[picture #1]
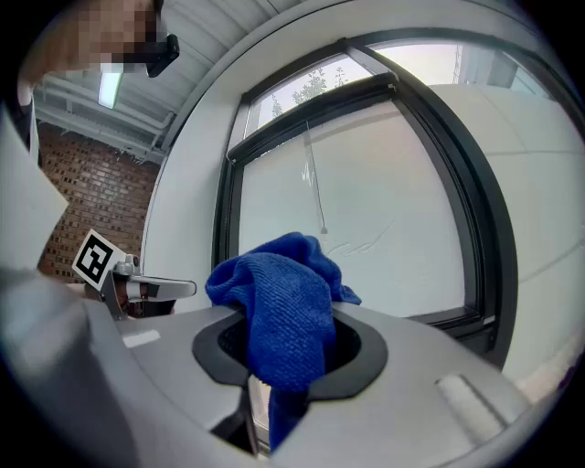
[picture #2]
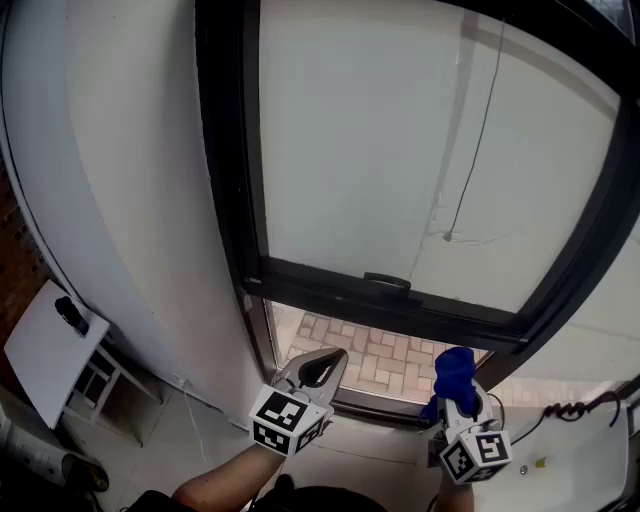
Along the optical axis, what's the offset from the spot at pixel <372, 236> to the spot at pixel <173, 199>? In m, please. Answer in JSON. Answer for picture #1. {"answer_m": 0.107}
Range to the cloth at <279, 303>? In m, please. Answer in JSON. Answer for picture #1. {"answer_m": 0.063}
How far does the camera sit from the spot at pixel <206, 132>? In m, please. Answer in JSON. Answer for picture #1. {"answer_m": 0.617}
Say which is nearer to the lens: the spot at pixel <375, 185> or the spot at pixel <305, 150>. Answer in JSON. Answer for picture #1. {"answer": "spot at pixel <375, 185>"}
